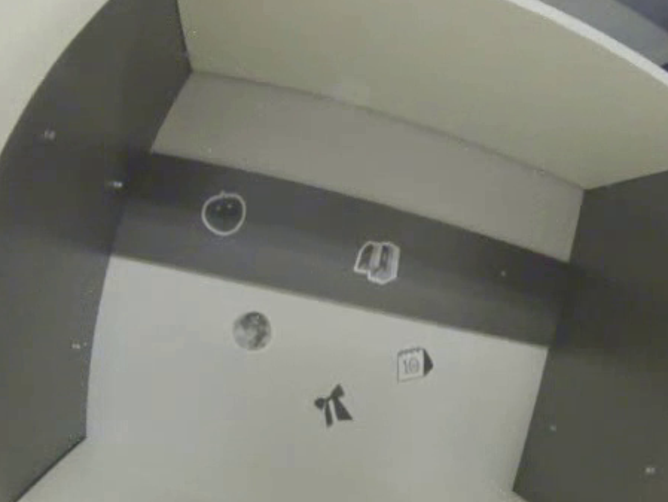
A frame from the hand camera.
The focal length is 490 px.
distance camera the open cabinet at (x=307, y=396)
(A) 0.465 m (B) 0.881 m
A
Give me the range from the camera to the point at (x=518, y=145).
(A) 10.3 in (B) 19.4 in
B
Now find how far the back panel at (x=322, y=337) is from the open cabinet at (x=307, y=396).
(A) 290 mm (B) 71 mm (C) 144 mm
B
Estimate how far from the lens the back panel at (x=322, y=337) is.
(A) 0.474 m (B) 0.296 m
A
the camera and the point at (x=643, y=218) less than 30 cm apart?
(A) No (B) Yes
A
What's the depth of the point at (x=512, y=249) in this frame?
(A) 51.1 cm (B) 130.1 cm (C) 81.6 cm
A
